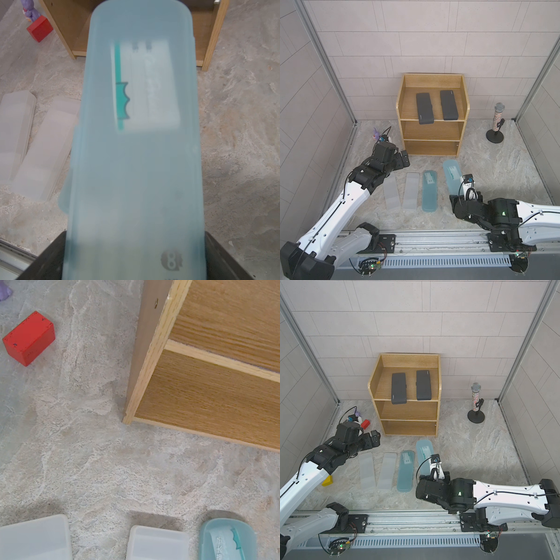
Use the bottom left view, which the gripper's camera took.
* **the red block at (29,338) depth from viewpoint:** 31.3 cm.
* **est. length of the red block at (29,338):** 6.3 cm.
